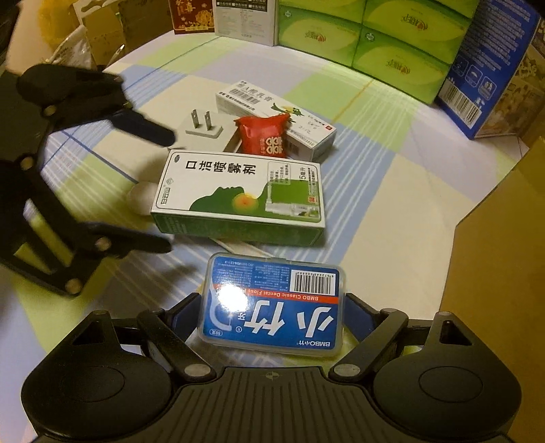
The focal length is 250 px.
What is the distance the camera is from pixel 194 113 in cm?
19.3

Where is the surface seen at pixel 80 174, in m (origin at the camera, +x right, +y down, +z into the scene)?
(-0.204, -0.066, 0.213)

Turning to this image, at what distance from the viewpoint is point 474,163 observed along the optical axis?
237 mm

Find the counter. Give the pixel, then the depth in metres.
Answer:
(392, 170), 0.220 metres

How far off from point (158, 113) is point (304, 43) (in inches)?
9.60

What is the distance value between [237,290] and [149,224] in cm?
11.1

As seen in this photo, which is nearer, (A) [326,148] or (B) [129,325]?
(B) [129,325]

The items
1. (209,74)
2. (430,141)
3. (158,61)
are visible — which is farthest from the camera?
(158,61)

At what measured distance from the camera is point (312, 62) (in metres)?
0.309

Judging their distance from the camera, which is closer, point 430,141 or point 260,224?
point 260,224

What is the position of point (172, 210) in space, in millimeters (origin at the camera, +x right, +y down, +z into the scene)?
(-60, -16, 149)

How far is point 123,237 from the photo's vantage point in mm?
126

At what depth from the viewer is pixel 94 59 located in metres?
0.677

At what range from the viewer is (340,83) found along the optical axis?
0.936ft

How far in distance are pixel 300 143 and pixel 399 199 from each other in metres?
0.100

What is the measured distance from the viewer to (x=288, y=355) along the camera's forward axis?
0.149 metres

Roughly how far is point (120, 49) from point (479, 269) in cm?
118.9

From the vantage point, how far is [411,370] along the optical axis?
5.1 centimetres
